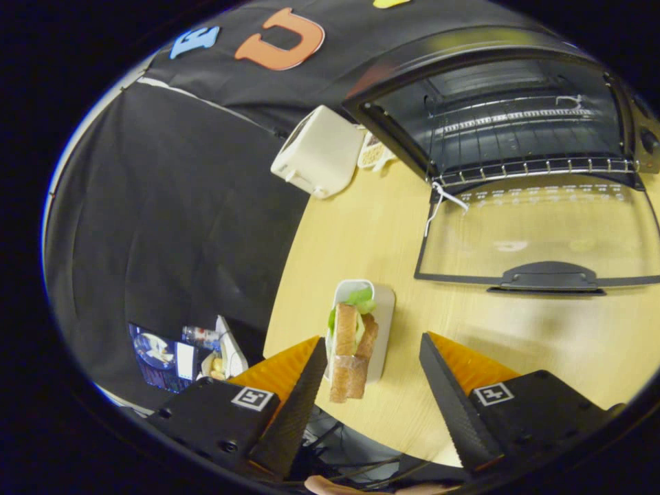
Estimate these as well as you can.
Is the camera more than 21 inches away from the table at pixel (394, 227)?
1: No
2: Yes
-> 1: No
Of the two, the spot at (353, 249) and the spot at (419, 310), which is closest to the camera?
1: the spot at (419, 310)
2: the spot at (353, 249)
-> 1: the spot at (419, 310)
I'm wondering how far the spot at (353, 249) is from the table at pixel (394, 227).
1: 6.6 inches
2: 3.5 inches
-> 2: 3.5 inches
8 inches: is the spot at (454, 353) farther than that from the camera?
1: Yes
2: No
-> 2: No
Looking at this photo, what's the depth of the spot at (555, 212)?
1: 5.2 inches
2: 2.5 inches
3: 1.2 inches
-> 1: 5.2 inches
